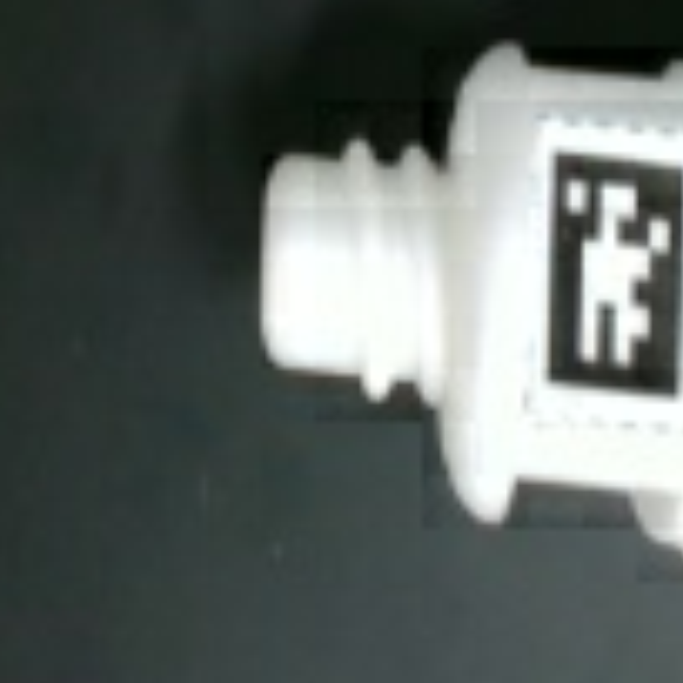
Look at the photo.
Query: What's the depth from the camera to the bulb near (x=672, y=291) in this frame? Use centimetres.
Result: I'd estimate 16.3cm.
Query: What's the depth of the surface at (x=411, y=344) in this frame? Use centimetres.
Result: I'd estimate 17.2cm.
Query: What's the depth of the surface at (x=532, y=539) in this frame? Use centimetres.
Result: I'd estimate 21.3cm.
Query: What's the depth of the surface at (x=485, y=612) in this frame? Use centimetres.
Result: I'd estimate 21.4cm.
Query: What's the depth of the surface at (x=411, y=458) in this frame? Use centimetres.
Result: I'd estimate 20.6cm.
